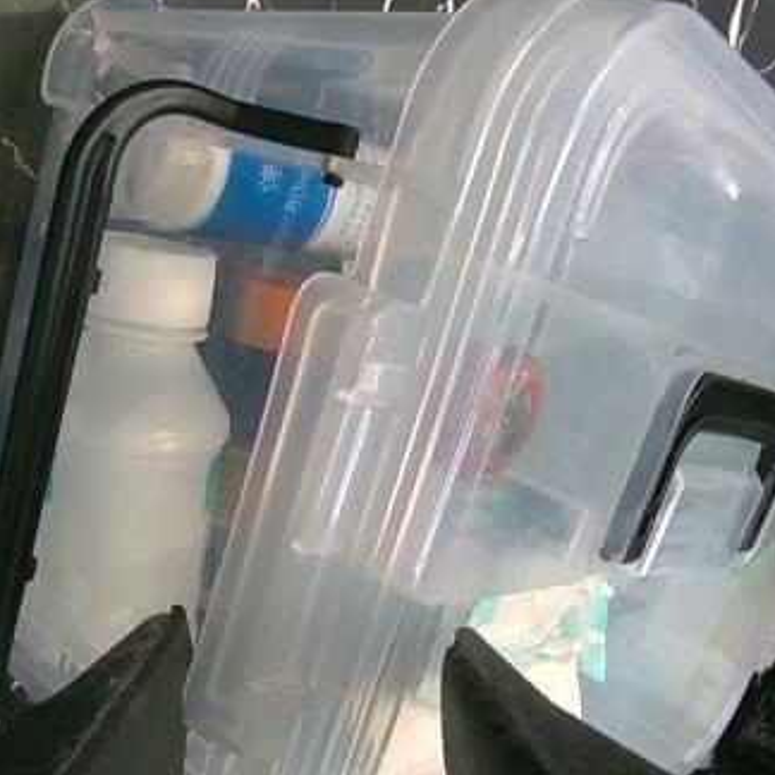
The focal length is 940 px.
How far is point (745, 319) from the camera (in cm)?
17.7
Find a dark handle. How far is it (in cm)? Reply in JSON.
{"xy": [87, 175], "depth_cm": 13.3}
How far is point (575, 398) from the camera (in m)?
0.148
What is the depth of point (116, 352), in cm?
19.4
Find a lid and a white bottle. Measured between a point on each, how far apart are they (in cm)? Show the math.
Lid: at (156, 281), depth ≈ 19.3 cm
White bottle: at (144, 419), depth ≈ 19.7 cm
Difference in the image plane ≈ 2.8 cm
Depth difference = 19.7 - 19.3 = 0.4 cm
Total distance = sqrt(difference in the image plane^2 + depth difference^2) = sqrt(2.8^2 + 0.4^2) = 2.8 cm
